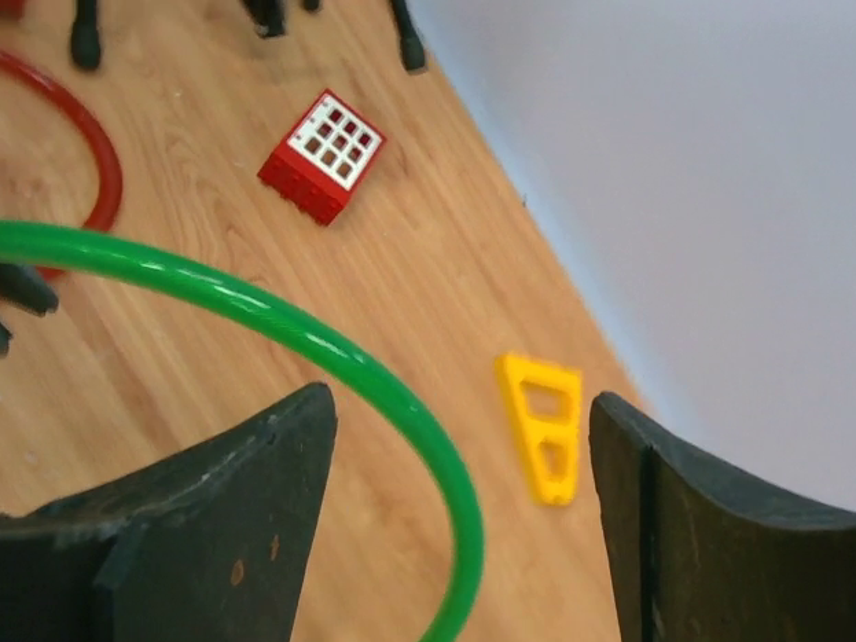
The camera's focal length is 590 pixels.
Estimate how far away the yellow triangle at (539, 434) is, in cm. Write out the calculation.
Physical span ≈ 12.1 cm
Endpoints: (539, 362), (539, 501)
Apparent span = 501 - 362 = 139 px
Distance = focal length * physical span / apparent span = 590 * 12.1 / 139 = 51.4 cm
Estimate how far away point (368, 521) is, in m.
0.39
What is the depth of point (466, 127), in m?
0.64
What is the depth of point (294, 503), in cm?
11.8
